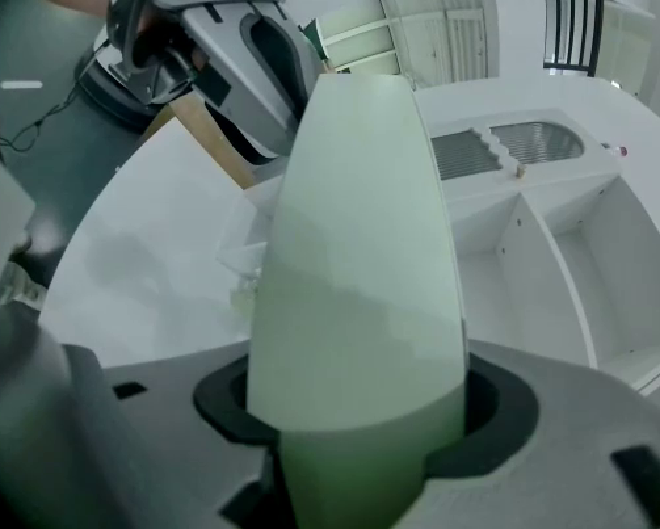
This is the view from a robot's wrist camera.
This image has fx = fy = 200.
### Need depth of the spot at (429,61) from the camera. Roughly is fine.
approximately 211 centimeters

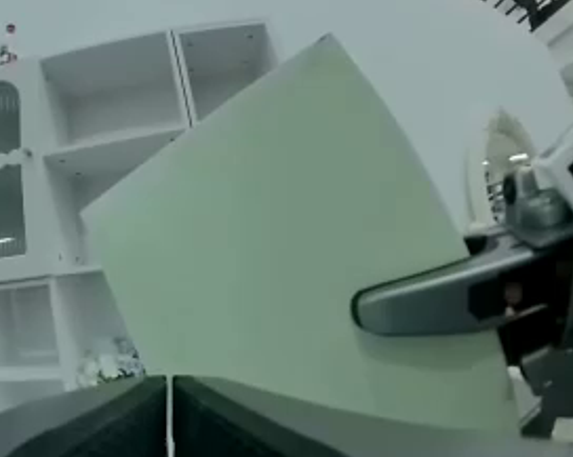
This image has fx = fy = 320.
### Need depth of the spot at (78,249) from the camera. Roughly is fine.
approximately 81 centimeters

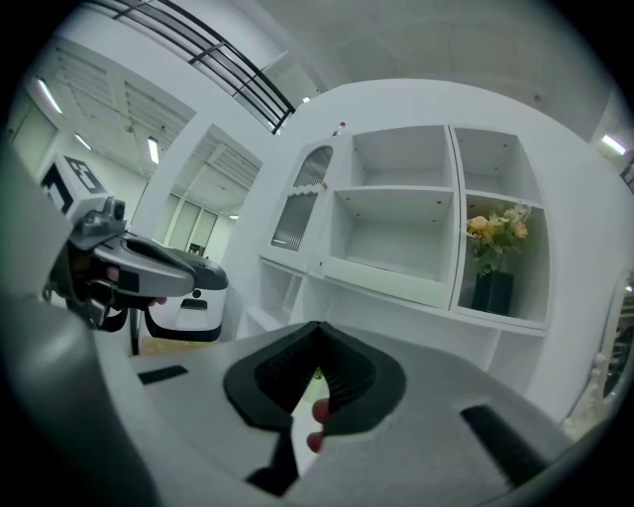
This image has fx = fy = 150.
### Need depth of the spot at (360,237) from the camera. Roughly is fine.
approximately 68 centimeters

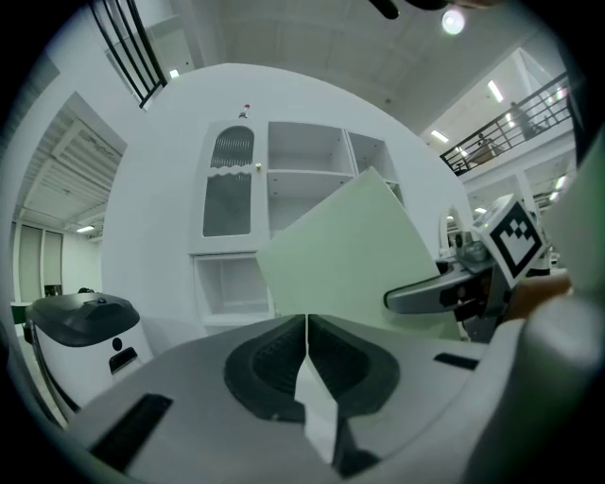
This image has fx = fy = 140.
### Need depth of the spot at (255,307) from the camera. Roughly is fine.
approximately 66 centimeters

